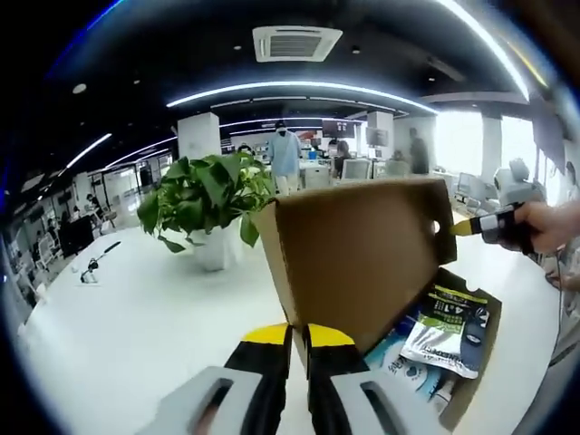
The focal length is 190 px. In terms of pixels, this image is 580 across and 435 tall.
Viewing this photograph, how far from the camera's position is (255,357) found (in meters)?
0.071

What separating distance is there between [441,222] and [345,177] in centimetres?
245.1

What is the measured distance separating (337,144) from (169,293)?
287.0 cm

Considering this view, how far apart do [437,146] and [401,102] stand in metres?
1.485

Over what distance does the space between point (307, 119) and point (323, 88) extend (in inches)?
70.90

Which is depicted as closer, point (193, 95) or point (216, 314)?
point (216, 314)

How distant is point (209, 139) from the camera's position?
4.332m

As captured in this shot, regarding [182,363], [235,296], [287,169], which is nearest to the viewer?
[182,363]

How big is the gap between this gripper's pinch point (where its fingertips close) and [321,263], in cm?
4.3

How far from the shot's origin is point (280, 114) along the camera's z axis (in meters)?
5.037

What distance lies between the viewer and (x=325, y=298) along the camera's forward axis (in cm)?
15.0

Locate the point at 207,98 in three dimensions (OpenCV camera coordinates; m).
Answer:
(-2.185, -3.326, 3.307)

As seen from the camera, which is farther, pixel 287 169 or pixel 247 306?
pixel 287 169

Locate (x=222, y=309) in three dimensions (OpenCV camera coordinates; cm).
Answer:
(-15.3, 14.6, 34.3)

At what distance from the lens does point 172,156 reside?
4.306 m

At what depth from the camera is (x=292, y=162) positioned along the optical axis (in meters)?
2.556

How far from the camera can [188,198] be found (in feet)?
1.097

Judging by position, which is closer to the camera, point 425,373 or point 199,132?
point 425,373

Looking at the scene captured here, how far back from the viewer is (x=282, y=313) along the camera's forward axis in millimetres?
336

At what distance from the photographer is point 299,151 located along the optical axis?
2.584 m

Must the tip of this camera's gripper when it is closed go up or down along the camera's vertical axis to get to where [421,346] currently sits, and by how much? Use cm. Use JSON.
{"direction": "down", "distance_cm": 9.0}

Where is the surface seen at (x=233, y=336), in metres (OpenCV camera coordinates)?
(-0.113, 0.173, 0.285)

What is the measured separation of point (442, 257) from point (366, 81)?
14.659 feet

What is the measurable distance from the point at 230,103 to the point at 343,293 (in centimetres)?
551.4

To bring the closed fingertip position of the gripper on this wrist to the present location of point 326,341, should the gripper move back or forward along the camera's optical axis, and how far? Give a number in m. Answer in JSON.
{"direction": "back", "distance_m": 0.039}

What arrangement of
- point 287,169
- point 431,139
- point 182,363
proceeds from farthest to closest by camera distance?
1. point 431,139
2. point 287,169
3. point 182,363

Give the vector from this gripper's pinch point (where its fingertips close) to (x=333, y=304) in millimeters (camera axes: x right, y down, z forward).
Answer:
(32, 7, 29)
